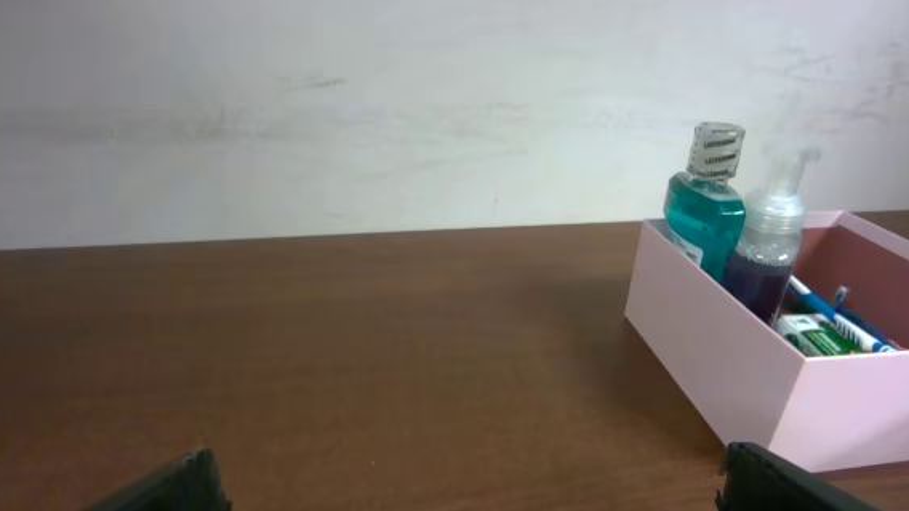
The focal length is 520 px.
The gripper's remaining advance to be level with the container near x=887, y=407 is 6.4 in.
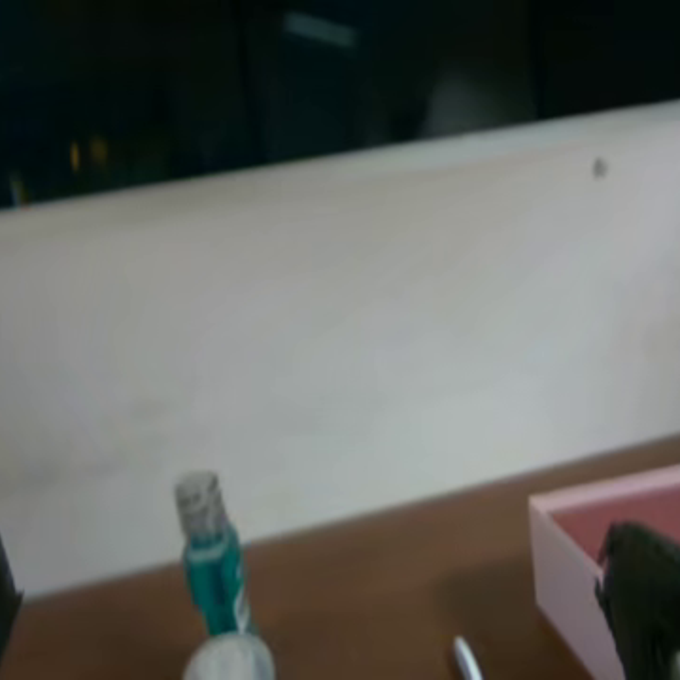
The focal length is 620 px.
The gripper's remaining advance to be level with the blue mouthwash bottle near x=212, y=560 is 8.5 in.
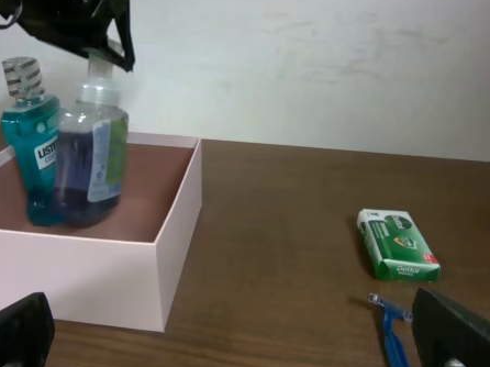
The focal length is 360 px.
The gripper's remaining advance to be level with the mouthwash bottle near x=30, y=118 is 10.3 in.
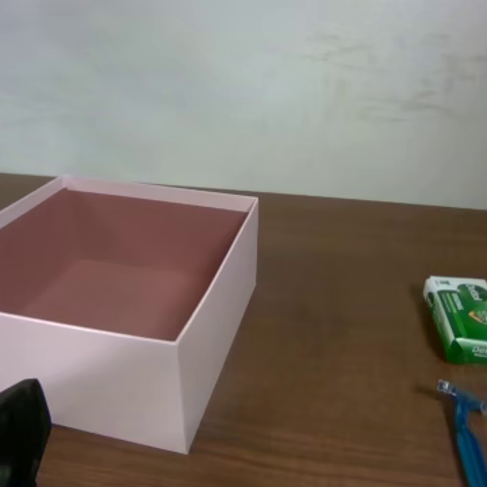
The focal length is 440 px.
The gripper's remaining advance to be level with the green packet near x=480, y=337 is 8.0 in.
